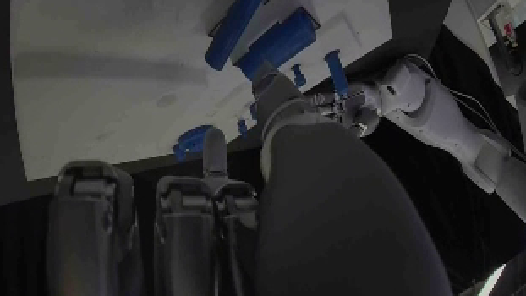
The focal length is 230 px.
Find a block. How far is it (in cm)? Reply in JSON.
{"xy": [279, 46], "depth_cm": 15.0}
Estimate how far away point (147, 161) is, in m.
0.390
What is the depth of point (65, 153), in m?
0.191
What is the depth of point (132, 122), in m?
0.206
